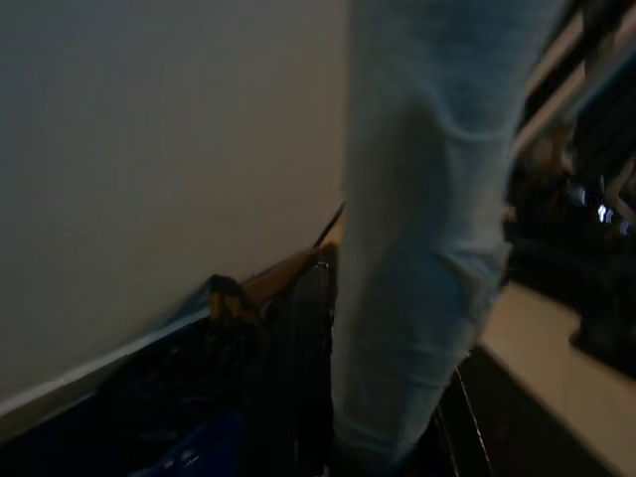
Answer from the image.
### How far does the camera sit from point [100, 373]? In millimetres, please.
The camera is 629 millimetres from point [100, 373].

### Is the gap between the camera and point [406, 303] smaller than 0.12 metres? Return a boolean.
True

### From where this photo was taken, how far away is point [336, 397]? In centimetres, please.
I'd say 6.3 centimetres.

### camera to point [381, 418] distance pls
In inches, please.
2.4 inches, roughly.

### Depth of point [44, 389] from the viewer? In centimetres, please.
The depth is 55.6 centimetres.

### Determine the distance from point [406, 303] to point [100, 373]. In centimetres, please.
Close to 71.1 centimetres.

